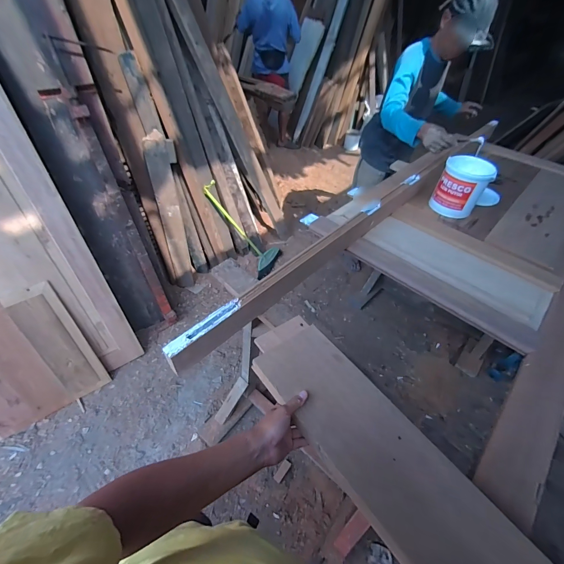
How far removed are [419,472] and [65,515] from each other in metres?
0.539

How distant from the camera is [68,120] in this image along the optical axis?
1.142 metres

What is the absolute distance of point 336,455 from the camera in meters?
0.540

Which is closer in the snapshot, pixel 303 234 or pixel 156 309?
pixel 156 309

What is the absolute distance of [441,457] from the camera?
56.0cm

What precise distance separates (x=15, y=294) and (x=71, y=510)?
1.252 meters

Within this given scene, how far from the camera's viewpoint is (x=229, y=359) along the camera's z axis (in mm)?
1652

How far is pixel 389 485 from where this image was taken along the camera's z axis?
20.34 inches

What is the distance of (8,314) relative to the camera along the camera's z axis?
115.6 centimetres

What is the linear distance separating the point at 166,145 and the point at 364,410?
4.744 feet

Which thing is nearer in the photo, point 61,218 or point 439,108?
point 61,218

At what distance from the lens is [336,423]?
22.85 inches

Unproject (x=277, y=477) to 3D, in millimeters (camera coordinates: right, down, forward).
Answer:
(-20, 867, 1288)

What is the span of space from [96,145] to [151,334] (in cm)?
99.5

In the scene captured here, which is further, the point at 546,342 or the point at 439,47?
the point at 439,47

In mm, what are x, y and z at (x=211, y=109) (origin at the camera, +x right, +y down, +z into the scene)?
(-415, -1005, 1706)

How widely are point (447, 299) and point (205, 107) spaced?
1568 millimetres

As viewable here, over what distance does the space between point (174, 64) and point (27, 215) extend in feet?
3.222

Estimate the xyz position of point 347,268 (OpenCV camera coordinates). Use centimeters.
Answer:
(49.6, -10.1, 224.4)

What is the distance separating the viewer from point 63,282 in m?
1.259

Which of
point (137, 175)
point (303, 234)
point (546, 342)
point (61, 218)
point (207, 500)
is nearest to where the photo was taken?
point (207, 500)

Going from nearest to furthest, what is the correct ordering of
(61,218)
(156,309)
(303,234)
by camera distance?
(61,218), (156,309), (303,234)

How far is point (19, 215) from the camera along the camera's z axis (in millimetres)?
1073
